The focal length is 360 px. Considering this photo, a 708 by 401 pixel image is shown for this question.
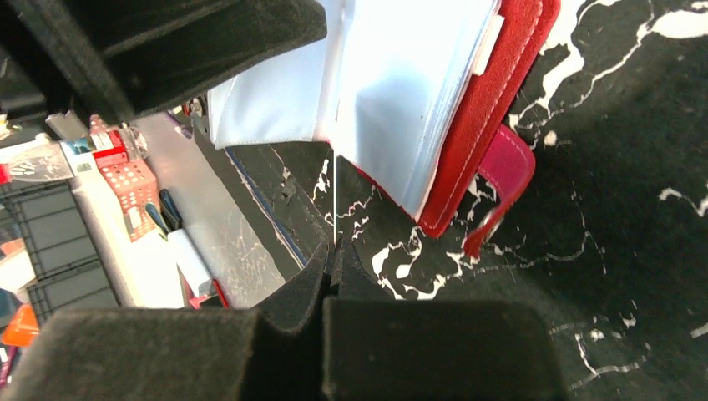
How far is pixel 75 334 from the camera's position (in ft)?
0.104

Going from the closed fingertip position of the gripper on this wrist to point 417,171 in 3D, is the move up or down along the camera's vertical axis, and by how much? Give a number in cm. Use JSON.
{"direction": "up", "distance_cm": 3.1}

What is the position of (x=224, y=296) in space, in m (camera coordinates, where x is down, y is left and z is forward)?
(0.160, 0.228, 0.631)

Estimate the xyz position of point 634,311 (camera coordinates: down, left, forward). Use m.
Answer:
(0.035, -0.092, 0.117)

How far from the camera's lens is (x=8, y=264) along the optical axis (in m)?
1.941

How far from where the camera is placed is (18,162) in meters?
0.599

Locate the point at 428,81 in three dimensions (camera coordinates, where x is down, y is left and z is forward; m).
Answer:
(-0.045, -0.027, 0.133)

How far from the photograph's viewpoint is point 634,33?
3.70 inches

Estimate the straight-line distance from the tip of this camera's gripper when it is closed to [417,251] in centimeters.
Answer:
5.8

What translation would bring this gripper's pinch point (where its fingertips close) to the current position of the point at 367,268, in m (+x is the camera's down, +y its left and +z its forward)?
(0.023, -0.016, 0.082)

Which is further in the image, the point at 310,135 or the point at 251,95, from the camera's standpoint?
the point at 310,135

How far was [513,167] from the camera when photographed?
126 mm

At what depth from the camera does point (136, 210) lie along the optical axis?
2.400 ft

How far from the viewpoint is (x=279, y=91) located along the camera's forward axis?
0.571 feet

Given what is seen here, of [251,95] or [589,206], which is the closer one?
[589,206]

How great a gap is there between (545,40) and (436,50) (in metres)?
0.035

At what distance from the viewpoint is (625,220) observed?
110 millimetres

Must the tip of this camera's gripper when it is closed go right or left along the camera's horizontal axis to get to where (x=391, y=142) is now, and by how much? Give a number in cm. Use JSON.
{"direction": "right", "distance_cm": 2.4}

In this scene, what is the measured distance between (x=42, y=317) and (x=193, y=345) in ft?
8.059

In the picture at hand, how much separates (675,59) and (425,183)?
85 millimetres

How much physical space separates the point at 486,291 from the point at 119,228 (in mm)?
850

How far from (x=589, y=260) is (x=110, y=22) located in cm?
17.0

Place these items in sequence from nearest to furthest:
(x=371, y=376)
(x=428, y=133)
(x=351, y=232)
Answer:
(x=371, y=376)
(x=428, y=133)
(x=351, y=232)

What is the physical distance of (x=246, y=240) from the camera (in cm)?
40.6

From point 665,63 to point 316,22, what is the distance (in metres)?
0.110

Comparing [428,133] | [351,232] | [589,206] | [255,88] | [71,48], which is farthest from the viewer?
[351,232]

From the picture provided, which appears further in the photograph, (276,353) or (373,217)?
(373,217)
